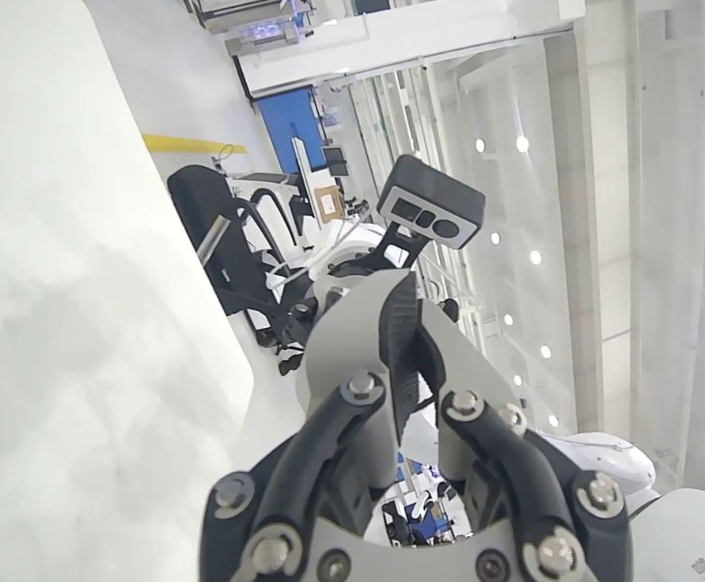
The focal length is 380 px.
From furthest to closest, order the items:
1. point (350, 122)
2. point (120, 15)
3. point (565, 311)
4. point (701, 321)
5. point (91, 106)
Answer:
point (350, 122)
point (565, 311)
point (701, 321)
point (120, 15)
point (91, 106)

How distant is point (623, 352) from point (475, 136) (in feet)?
11.697

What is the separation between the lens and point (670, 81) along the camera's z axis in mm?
2697

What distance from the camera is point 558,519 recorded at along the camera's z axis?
5.7cm

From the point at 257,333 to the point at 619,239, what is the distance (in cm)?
355.0

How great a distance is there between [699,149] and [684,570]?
3686 millimetres

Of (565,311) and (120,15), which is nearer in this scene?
(120,15)

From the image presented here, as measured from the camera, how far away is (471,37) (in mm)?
3856

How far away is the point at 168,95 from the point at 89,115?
264.9 cm

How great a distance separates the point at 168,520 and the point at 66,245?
25.6cm

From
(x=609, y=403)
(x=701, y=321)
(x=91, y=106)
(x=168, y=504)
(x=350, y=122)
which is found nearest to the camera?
(x=168, y=504)

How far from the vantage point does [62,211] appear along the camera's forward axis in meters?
0.363

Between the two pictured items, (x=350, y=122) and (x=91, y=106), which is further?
(x=350, y=122)

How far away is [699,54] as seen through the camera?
2408 millimetres

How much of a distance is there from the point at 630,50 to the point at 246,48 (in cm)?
396.0

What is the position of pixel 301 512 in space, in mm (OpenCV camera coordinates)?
(-9, 39, 66)

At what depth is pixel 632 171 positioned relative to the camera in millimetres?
3280

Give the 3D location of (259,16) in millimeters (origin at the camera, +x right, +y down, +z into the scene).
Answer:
(-1006, -2966, 4244)

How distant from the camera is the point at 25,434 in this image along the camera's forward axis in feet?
0.837

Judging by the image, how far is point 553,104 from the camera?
3938 mm

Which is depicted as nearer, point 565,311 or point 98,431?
point 98,431

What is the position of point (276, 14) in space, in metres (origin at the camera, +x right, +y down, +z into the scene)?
(-0.835, -3.011, 4.261)

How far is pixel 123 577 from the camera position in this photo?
0.278 meters
